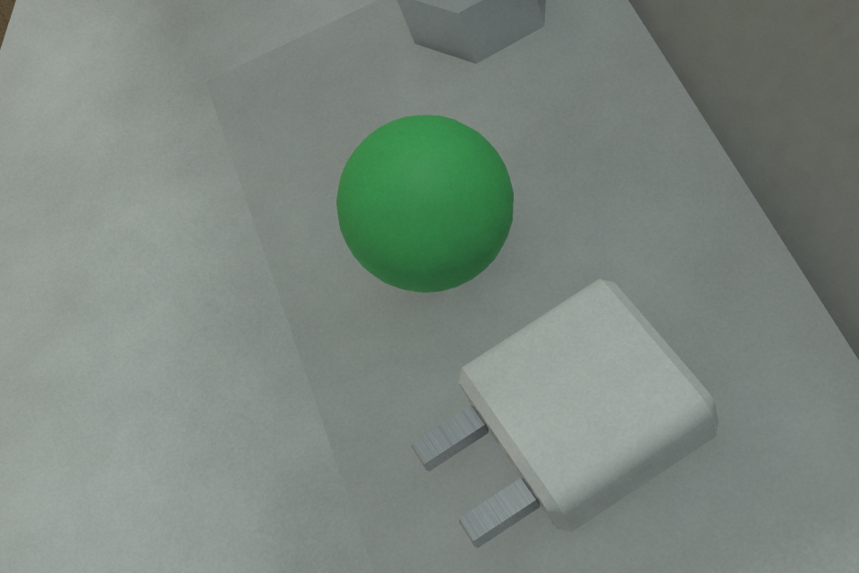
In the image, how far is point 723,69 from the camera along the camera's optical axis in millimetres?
277

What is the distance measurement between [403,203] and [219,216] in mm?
86

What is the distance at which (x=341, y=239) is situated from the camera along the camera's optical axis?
0.328 m

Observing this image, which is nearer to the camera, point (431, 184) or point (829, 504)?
point (829, 504)

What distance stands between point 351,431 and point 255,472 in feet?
0.083

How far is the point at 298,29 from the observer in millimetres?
379

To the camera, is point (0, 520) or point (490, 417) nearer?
point (490, 417)

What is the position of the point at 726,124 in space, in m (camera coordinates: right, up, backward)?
(0.071, 0.039, -0.297)

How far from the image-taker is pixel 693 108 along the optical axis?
1.049 feet

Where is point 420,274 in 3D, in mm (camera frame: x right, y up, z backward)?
(-2, 3, -286)

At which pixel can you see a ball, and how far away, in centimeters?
(425,203), 27.8 centimeters

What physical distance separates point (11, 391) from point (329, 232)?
3.78 inches

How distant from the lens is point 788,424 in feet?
0.873

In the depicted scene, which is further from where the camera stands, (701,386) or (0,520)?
(0,520)

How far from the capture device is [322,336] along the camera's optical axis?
31.3 centimetres

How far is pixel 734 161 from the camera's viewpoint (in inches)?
12.00

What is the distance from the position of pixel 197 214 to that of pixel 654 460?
6.11 inches

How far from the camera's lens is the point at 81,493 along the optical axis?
308 millimetres
